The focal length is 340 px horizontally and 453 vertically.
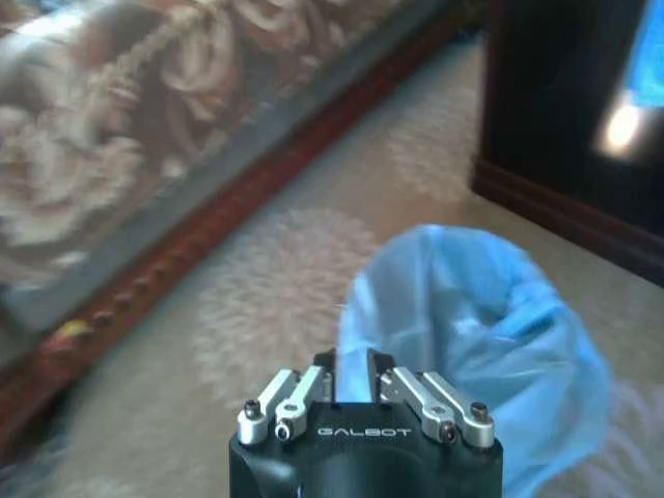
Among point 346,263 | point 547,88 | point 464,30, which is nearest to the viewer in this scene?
point 547,88

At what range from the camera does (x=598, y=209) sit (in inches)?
24.56

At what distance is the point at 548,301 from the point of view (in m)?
0.34

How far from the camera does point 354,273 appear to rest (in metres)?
0.76

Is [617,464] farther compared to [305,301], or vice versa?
[305,301]

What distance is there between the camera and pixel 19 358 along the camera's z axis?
58.4 cm

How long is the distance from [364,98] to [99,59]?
2.086 ft

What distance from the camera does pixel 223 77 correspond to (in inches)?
23.70

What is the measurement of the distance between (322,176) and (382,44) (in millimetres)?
329

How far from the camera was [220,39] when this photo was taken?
1.919ft

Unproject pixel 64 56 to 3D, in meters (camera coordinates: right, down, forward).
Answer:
(-0.393, -0.212, 0.483)

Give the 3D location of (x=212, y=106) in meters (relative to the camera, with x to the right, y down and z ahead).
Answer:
(-0.223, -0.195, 0.600)

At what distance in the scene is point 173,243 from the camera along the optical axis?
705mm

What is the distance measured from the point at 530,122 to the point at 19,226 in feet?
2.81

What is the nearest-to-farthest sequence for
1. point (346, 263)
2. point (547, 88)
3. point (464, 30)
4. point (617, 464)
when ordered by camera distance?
point (617, 464)
point (547, 88)
point (346, 263)
point (464, 30)

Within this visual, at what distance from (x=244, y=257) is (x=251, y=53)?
1.226ft

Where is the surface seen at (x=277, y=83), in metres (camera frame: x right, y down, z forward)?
(-0.119, -0.252, 0.671)

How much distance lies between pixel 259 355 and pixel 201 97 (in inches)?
15.02

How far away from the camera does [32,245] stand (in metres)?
0.49

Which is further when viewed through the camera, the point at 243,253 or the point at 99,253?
the point at 243,253

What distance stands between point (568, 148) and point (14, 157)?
88.2cm

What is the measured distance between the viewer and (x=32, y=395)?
23.77 inches
